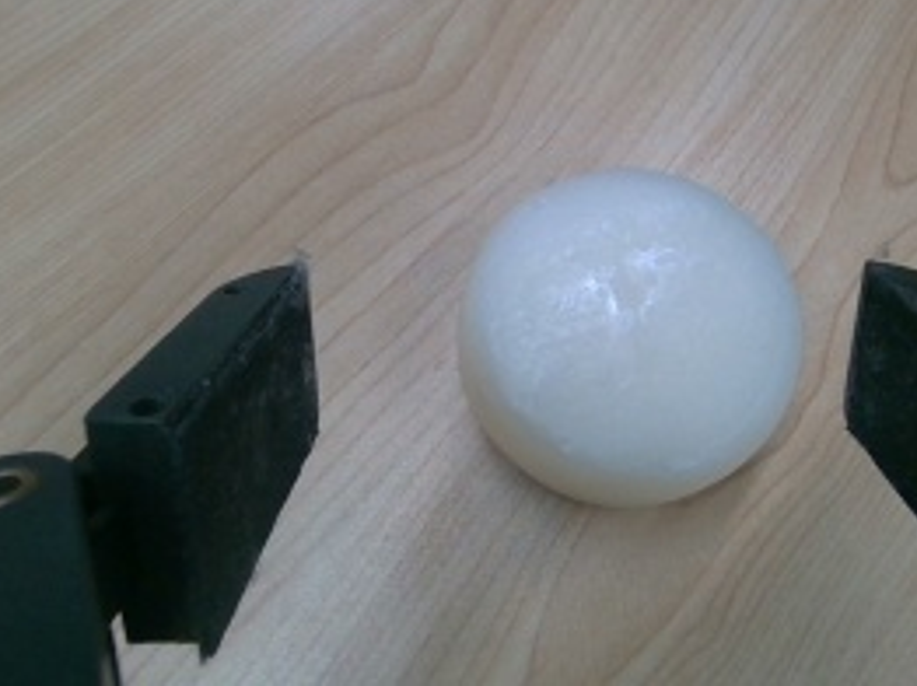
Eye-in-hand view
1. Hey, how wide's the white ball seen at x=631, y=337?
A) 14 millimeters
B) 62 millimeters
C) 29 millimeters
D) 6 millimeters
B
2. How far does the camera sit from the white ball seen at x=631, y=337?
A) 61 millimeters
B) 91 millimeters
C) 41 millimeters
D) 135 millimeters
D
